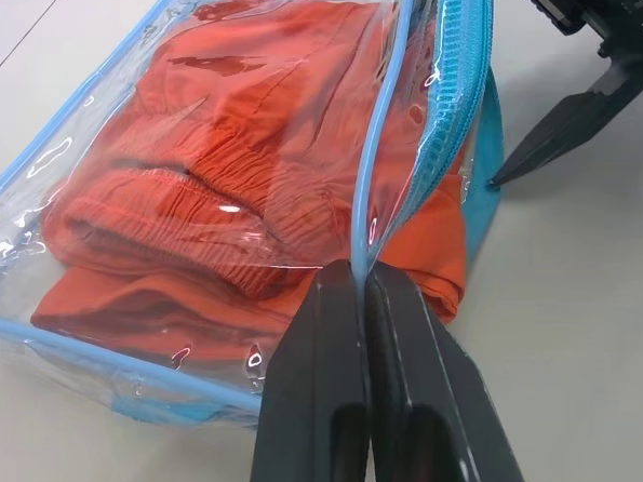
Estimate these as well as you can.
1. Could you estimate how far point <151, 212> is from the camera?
Around 15.0 cm.
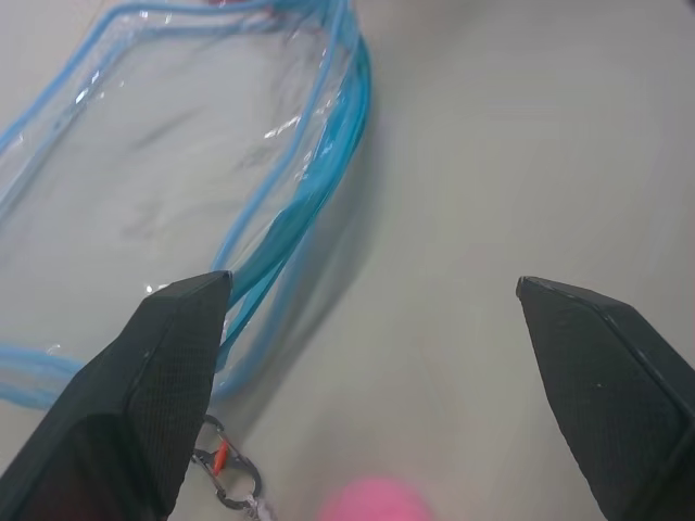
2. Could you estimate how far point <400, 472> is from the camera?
Around 11.7 cm.
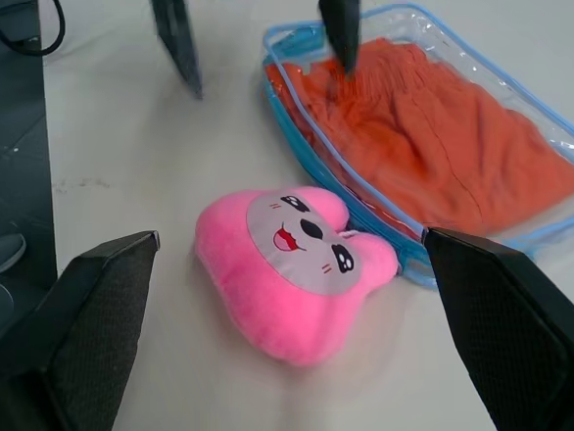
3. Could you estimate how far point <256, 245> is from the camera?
Around 17.2 cm.
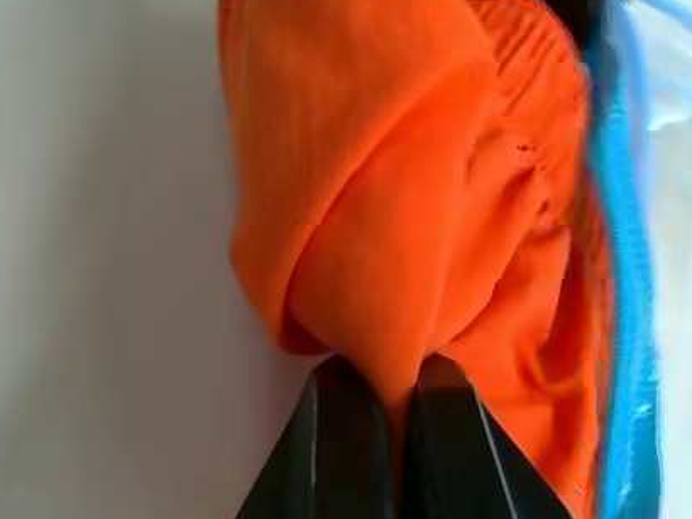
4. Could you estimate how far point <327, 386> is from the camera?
Around 7.3 cm.
